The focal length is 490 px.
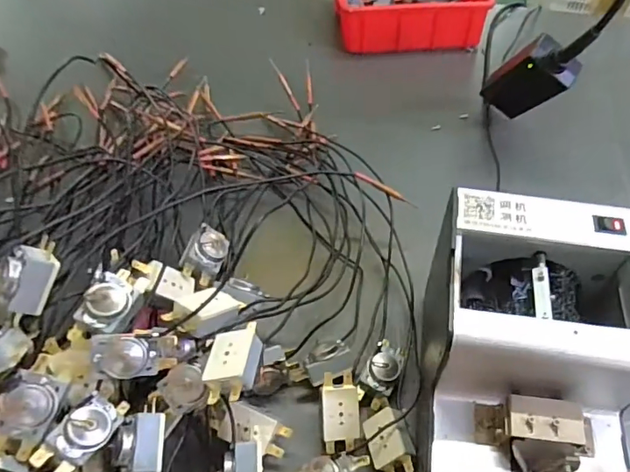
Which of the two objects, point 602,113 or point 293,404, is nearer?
point 293,404

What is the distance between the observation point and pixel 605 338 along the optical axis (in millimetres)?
258

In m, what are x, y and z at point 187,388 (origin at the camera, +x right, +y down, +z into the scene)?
(-0.083, 0.102, 0.332)

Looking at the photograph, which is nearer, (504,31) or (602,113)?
(602,113)

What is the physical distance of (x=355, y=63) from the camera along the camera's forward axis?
2.252 feet

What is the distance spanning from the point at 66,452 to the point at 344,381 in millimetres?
183

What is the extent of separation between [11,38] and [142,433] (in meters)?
0.68

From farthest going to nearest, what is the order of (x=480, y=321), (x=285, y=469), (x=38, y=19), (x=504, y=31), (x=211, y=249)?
1. (x=38, y=19)
2. (x=504, y=31)
3. (x=211, y=249)
4. (x=285, y=469)
5. (x=480, y=321)

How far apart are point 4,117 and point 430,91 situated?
1.671 feet

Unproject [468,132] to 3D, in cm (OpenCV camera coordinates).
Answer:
(18.3, -12.2, 58.3)

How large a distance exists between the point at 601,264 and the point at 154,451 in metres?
0.32

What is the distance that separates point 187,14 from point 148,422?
61.8 cm

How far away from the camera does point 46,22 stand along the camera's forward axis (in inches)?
30.79

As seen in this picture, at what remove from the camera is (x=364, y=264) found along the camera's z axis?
0.49 meters

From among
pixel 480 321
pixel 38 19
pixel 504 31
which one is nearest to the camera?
pixel 480 321

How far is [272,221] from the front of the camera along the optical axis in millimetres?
513

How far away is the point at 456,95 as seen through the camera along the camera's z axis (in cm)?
68.5

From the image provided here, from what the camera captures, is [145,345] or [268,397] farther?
[268,397]

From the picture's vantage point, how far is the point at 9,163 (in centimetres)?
55.8

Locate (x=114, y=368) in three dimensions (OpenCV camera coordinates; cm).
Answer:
(-12.7, 8.6, 32.9)

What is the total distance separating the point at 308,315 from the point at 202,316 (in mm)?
140

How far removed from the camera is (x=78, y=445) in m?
0.31

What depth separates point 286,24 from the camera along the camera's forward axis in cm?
73.8
